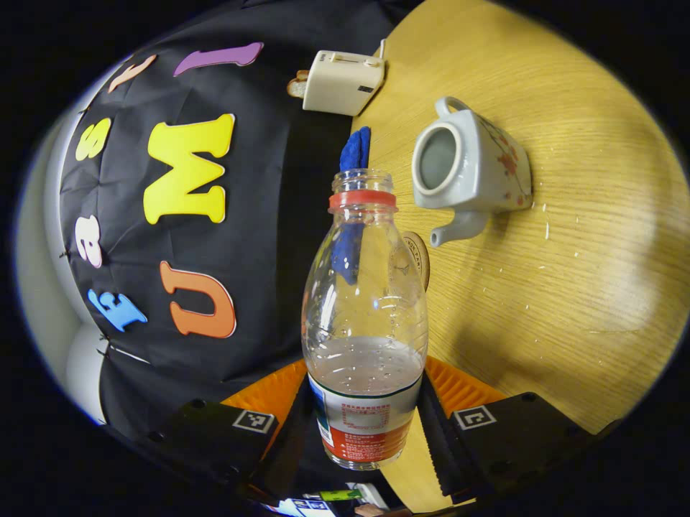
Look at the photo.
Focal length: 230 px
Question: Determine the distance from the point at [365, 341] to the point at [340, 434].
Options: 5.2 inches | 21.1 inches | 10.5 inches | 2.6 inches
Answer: 2.6 inches

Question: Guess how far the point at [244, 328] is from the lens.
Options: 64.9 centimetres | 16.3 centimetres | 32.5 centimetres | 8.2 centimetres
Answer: 64.9 centimetres

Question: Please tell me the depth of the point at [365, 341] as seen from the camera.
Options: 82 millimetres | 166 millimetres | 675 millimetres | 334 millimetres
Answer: 82 millimetres

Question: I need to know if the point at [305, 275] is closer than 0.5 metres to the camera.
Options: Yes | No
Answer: No

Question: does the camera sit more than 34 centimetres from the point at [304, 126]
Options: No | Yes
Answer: Yes

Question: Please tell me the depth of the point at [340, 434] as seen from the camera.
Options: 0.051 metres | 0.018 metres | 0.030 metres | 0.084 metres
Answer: 0.084 metres

